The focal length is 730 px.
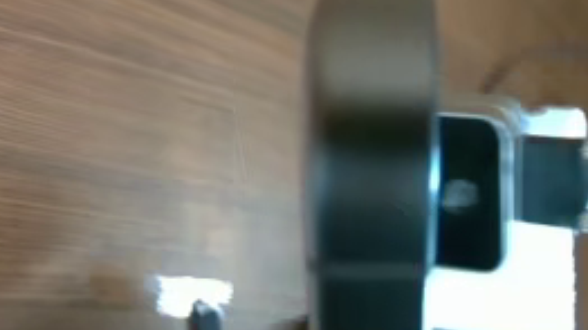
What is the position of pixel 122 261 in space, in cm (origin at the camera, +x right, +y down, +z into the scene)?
(-7.8, 4.5, 35.0)

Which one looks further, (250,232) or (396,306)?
(250,232)

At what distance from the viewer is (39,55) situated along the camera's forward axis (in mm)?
315

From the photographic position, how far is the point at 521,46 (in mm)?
605

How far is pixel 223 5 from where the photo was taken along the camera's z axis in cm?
38.0

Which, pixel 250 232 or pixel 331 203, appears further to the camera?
pixel 250 232

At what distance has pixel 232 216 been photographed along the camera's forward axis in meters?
0.393

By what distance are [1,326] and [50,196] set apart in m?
0.056

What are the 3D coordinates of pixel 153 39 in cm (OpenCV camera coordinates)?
(-6.5, -6.0, 35.3)

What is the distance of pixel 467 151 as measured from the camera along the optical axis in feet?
0.583

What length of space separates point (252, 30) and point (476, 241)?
241 millimetres

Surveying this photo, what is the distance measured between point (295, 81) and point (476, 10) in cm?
20.5

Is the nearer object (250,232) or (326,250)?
(326,250)

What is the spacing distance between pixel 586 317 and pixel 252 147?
1.663 ft

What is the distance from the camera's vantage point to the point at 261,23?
39.8 cm

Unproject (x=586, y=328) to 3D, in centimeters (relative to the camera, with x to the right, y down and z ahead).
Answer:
(31.2, 17.5, 74.5)

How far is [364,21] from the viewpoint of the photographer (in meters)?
0.056

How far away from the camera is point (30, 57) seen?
31.3cm

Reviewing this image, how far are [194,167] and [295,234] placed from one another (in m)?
0.083

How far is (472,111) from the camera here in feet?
0.583

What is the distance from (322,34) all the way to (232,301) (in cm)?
35.3
